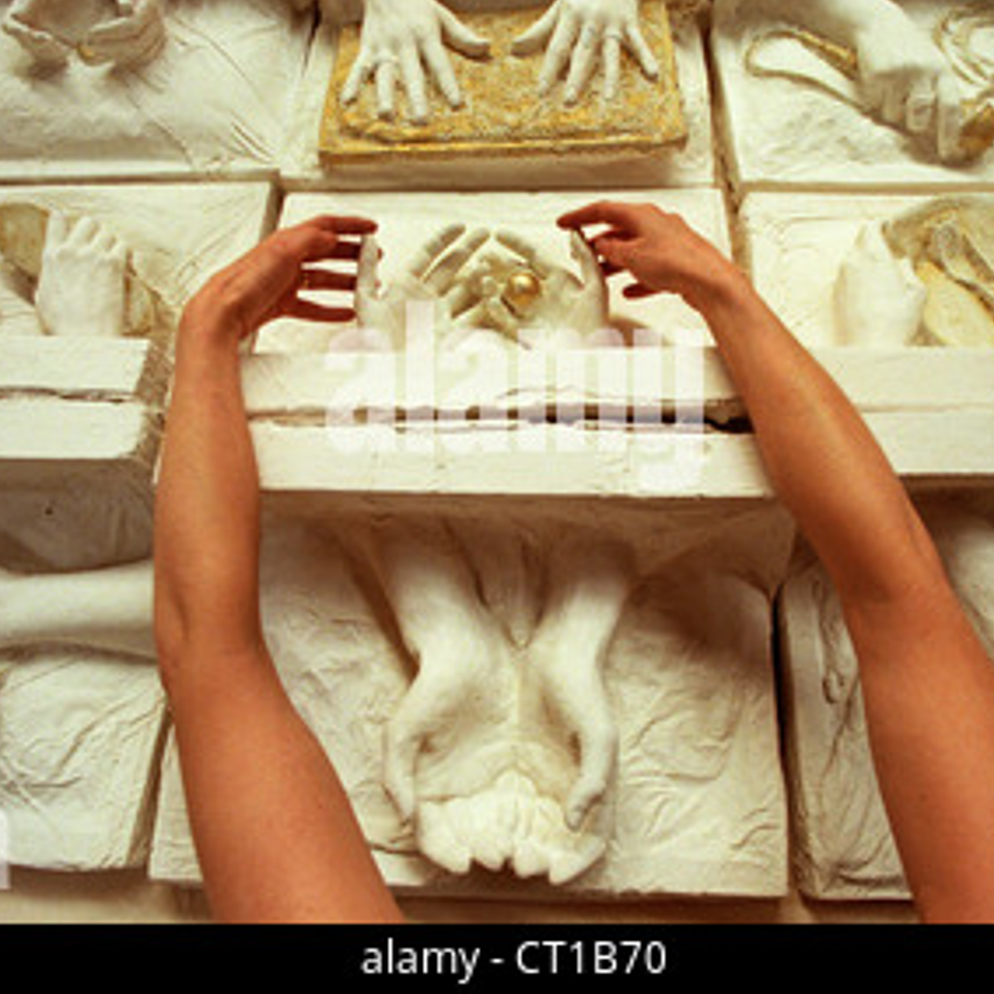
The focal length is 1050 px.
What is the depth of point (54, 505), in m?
0.81
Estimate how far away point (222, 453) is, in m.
0.69
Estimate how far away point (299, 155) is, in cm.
106.1
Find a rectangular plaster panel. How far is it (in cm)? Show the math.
Pixel: (649, 687)
Edges: (173, 750), (775, 715)
Span in the image = sqrt((775 - 173)^2 + (750 - 715)^2) = 603 px
Real span: about 46.4 cm
Depth = focal length * real span / span in the image = 1050 * 46.4 / 603 = 80.8 cm
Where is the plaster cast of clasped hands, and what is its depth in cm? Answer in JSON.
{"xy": [92, 12], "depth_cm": 109.2}
